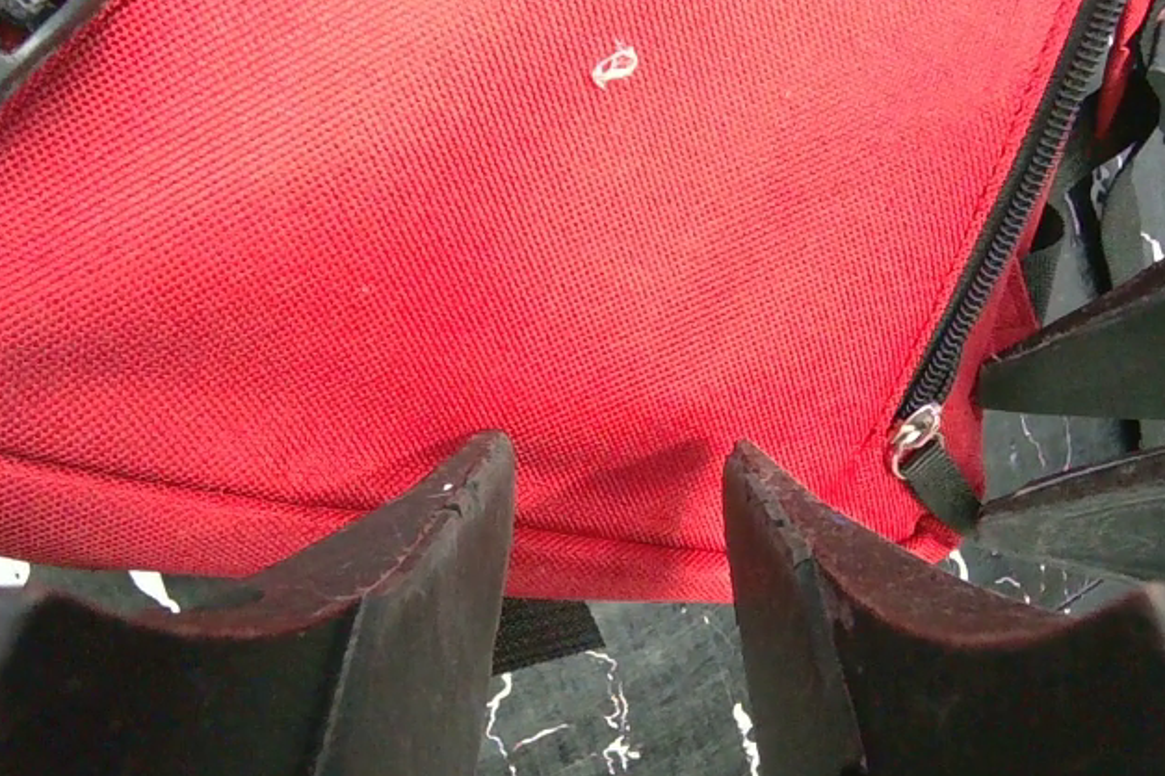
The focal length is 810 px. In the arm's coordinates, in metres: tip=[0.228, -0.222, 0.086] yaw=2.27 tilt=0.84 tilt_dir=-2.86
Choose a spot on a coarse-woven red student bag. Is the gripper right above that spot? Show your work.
Coarse-woven red student bag: at (573, 175)
Where the gripper would land: (610, 452)
Offset right in the image ≈ -0.012 m
Offset up in the image ≈ 0.049 m
Image right, in the arm's axes = (cos(yaw), sin(yaw)) = (cos(2.27), sin(2.27)) = (-0.644, 0.765)
Image up, in the arm's axes = (-sin(yaw), cos(yaw)) = (-0.765, -0.644)
Move = offset right × image right + offset up × image up = -0.012 × (-0.644, 0.765) + 0.049 × (-0.765, -0.644) = (-0.030, -0.041) m
Goal = tip + move = (0.228, -0.222) + (-0.030, -0.041) = (0.198, -0.263) m
Length of the move = √((-0.030)² + (-0.041)²) = 0.051 m
Lined up (within 0.02 m)? 0.051 ≥ 0.02, so no
